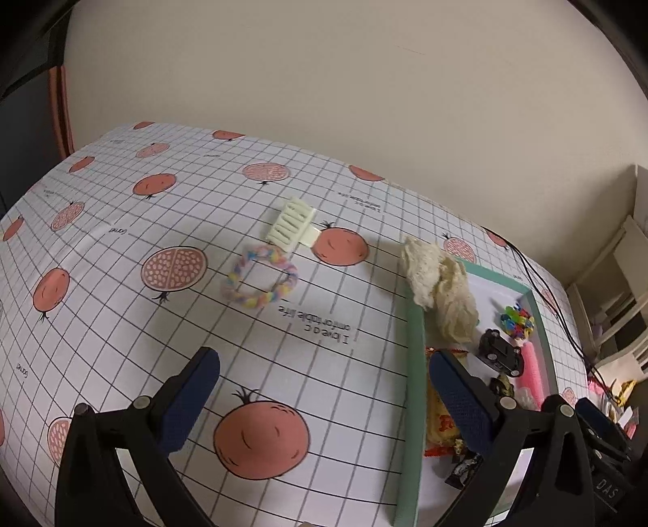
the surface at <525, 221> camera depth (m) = 0.401
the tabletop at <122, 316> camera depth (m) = 0.173
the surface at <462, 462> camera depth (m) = 0.137
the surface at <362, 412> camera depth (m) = 0.178
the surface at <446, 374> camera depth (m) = 0.090
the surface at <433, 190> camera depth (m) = 0.440
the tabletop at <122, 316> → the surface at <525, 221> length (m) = 0.691
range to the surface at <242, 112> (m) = 0.428
